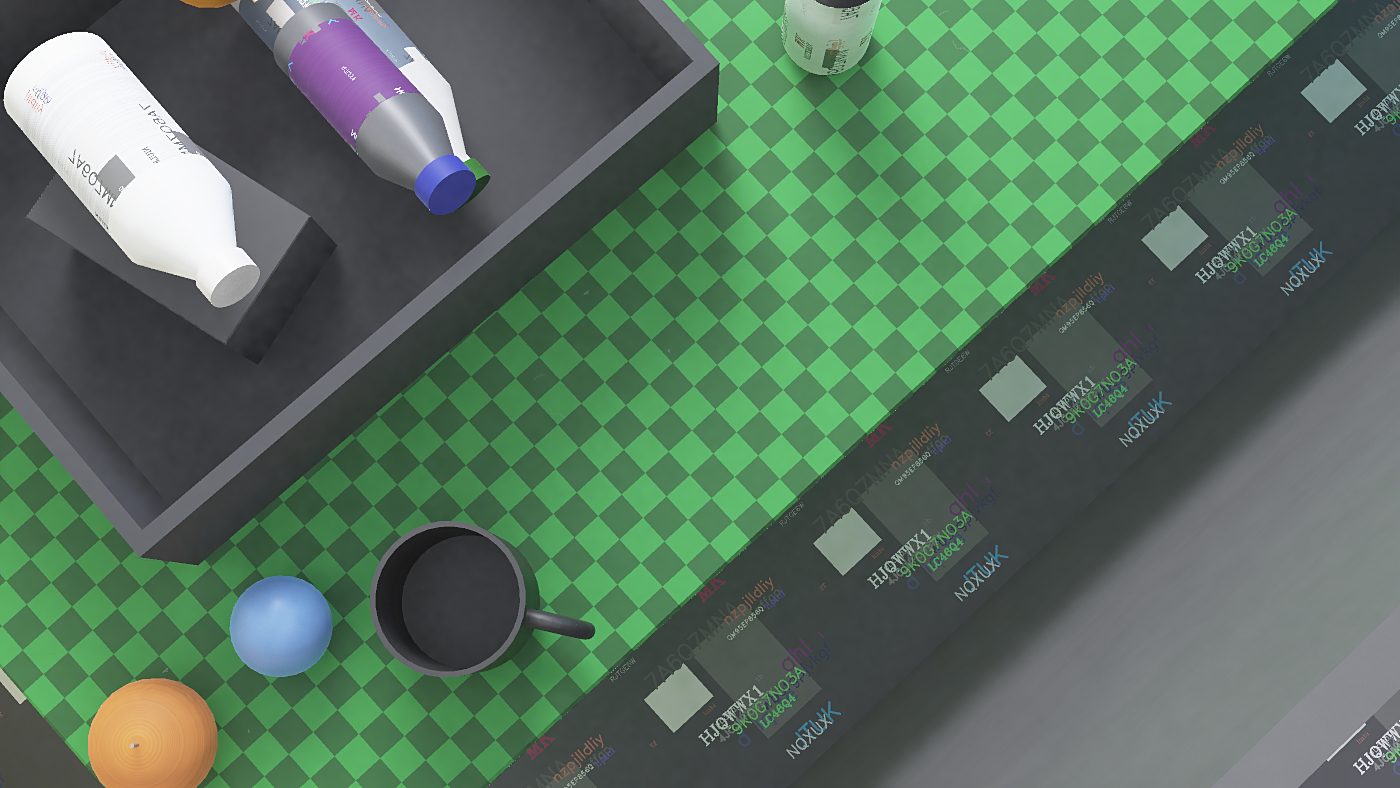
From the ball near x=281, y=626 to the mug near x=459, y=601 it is 0.106 m.
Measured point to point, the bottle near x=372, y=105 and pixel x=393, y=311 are 0.160 m apart.
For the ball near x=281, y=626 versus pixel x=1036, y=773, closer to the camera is pixel x=1036, y=773.
